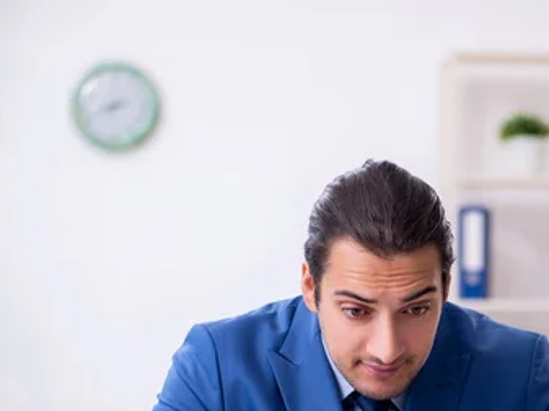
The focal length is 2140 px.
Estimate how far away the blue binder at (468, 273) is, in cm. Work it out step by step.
Edges: (474, 205), (474, 299)
True size ≈ 32.9 cm
Size in the image = 299 − 205 = 94 px
Distance from the camera = focal length × true size ÷ size in the image = 2140 × 32.9 ÷ 94 = 749.0 cm
